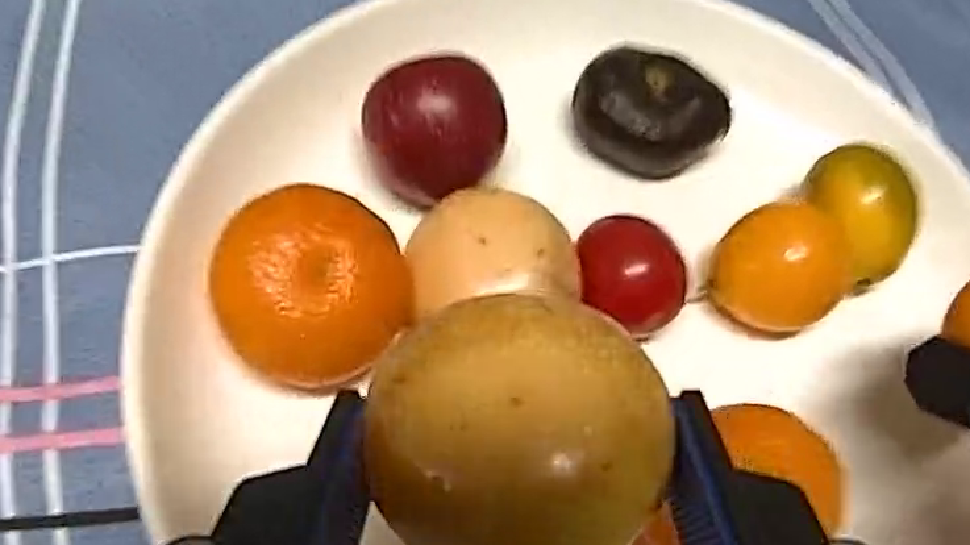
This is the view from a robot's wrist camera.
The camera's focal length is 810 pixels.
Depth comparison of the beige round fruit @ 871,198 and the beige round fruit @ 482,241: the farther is the beige round fruit @ 871,198.
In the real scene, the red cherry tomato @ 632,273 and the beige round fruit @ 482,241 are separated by 3.8 centimetres, point to point.
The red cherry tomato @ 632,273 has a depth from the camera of 19.6 centimetres.
